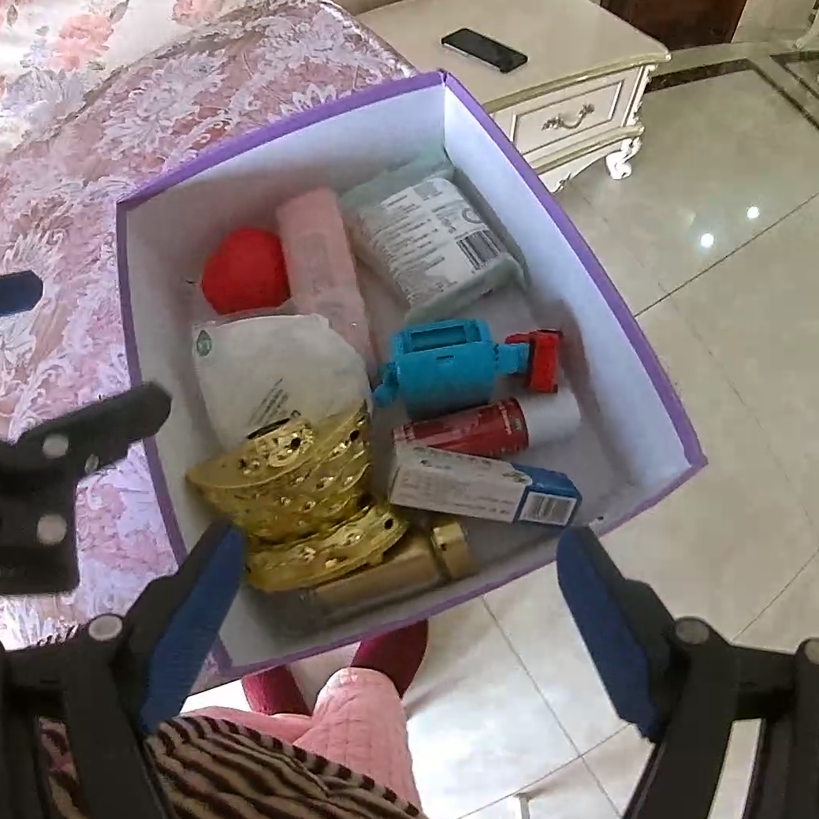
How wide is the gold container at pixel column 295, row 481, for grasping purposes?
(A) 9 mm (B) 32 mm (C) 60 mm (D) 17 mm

(C) 60 mm

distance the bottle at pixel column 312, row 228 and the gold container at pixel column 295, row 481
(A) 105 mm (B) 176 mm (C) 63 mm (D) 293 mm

(B) 176 mm

